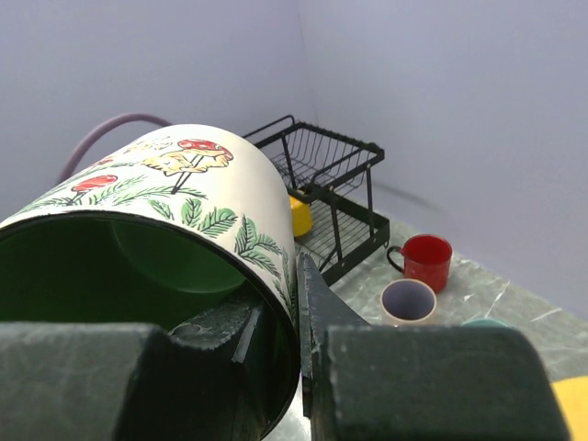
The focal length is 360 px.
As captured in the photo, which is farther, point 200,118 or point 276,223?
point 200,118

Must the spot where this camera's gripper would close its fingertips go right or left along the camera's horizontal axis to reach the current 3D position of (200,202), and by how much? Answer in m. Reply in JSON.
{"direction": "left", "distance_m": 0.023}

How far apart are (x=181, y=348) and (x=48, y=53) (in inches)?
30.54

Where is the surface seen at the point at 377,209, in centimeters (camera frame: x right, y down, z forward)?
(20.4, -2.5, 97.1)

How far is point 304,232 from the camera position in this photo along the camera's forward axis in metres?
0.894

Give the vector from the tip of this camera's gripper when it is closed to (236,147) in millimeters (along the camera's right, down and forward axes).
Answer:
(-22, -49, 6)

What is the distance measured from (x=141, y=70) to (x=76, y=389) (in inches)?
31.49

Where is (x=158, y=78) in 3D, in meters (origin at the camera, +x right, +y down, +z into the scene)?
(-0.291, -0.285, 0.732)

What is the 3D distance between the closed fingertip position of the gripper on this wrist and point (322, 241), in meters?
0.744

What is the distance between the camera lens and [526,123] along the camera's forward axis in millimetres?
544

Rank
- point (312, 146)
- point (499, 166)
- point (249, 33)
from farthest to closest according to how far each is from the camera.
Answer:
point (312, 146)
point (249, 33)
point (499, 166)

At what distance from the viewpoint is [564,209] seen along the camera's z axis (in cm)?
55.8

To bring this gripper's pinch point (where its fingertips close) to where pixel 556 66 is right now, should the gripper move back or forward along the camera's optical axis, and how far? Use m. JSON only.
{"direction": "forward", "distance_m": 0.328}

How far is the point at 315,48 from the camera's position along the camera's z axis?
86.4cm

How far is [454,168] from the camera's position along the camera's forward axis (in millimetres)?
696

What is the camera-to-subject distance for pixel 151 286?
16.8cm

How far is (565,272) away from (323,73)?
65.6 cm

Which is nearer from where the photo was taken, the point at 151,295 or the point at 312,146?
the point at 151,295

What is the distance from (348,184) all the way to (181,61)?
515 mm

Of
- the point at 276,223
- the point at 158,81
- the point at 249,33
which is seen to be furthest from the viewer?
the point at 249,33

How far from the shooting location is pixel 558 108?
19.64 inches

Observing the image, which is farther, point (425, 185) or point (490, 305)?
point (425, 185)

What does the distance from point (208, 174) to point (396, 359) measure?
0.099m

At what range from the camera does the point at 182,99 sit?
776mm

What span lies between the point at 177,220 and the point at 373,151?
657mm

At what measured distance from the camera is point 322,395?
1.19 inches

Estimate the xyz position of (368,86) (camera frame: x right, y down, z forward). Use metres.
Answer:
(0.148, -0.286, 0.783)
